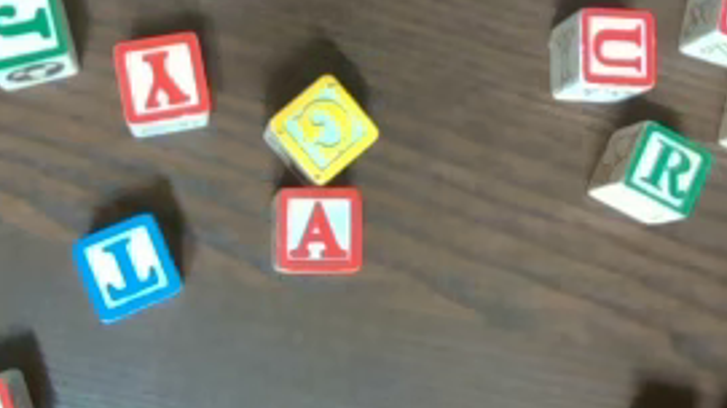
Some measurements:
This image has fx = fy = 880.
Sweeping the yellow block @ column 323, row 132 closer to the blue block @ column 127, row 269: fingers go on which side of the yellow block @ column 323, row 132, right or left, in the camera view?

right

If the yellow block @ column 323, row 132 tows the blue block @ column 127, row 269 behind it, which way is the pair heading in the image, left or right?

right

